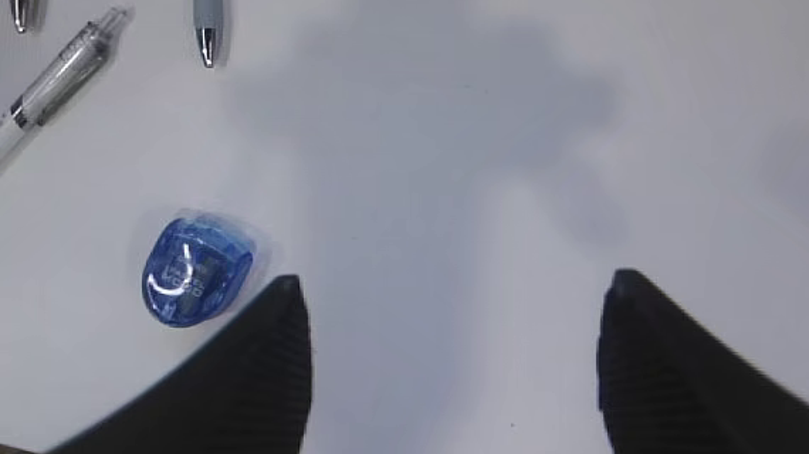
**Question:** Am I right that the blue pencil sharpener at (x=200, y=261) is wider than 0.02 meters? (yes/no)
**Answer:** yes

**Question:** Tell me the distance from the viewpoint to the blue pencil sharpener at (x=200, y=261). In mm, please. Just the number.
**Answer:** 283

